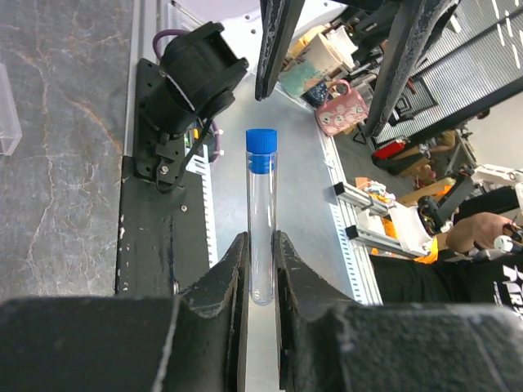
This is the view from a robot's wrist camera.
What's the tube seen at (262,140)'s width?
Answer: roughly 1.2 centimetres
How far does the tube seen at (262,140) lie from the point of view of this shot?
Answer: roughly 12.2 centimetres
